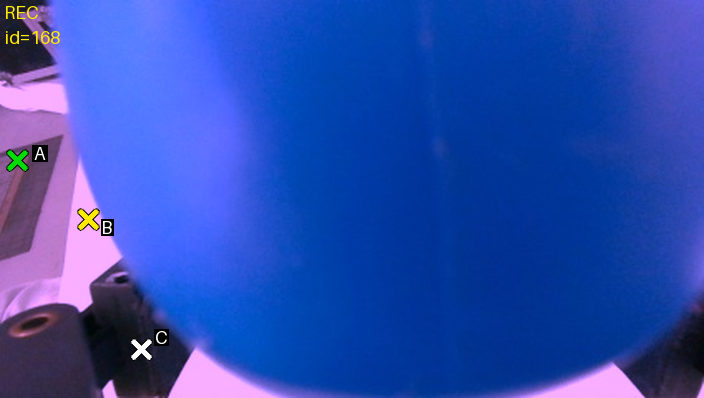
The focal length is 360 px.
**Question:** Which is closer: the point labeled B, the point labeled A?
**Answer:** the point labeled B

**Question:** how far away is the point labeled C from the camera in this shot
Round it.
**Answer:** ~3 inches

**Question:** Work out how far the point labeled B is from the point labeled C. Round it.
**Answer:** ~8 inches

